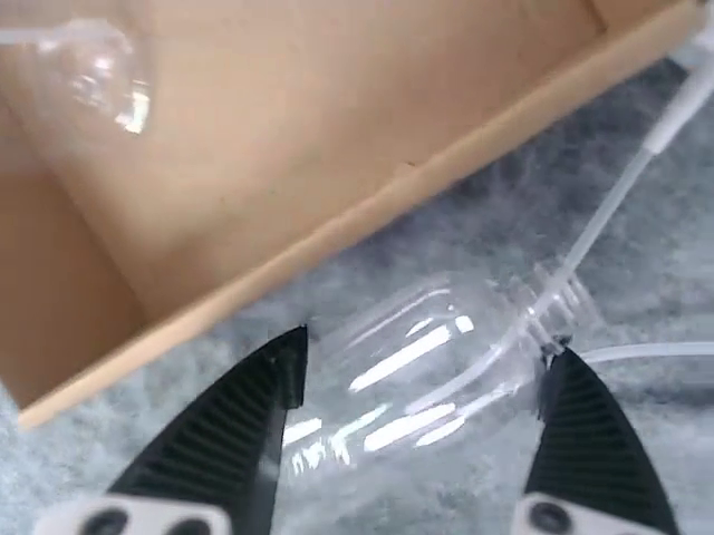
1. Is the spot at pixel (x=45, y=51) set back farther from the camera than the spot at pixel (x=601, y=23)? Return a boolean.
true
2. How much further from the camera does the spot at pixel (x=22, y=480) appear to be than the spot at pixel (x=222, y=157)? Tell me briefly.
0.050m, approximately.
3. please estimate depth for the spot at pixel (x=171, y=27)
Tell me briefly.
About 0.149m.
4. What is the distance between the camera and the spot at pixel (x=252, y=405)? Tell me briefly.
Close to 0.105m.
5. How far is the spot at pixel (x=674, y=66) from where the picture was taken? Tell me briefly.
0.115m.
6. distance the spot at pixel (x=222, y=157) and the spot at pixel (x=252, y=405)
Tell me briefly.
My estimate is 0.085m.
